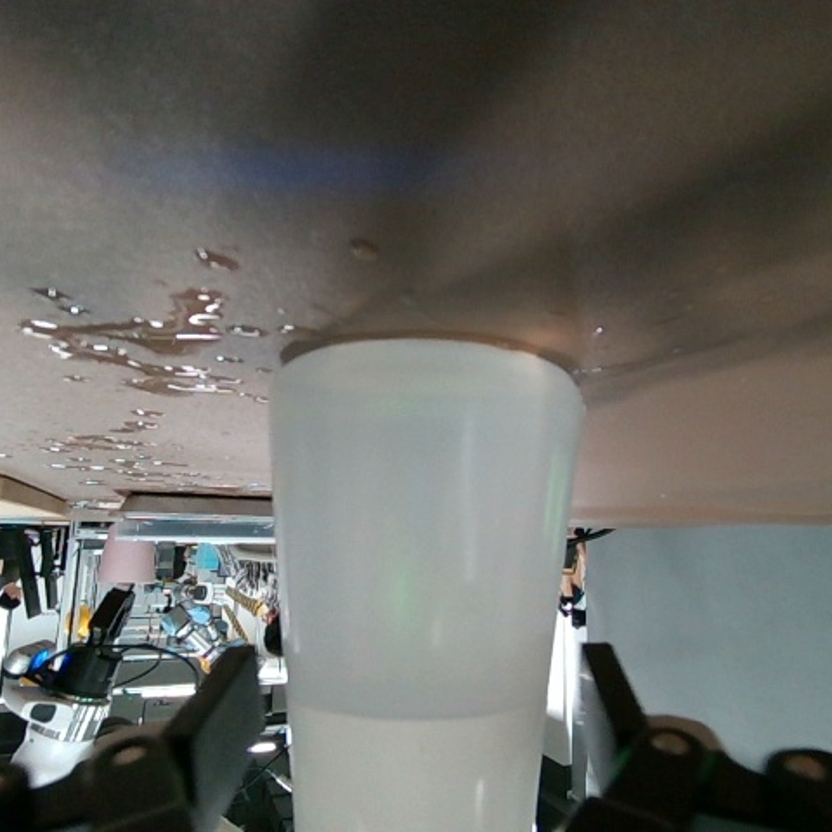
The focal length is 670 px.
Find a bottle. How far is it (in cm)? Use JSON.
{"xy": [427, 574], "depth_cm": 12.1}
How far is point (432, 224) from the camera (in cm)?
8.2
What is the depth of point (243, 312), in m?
0.115
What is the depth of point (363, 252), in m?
0.090
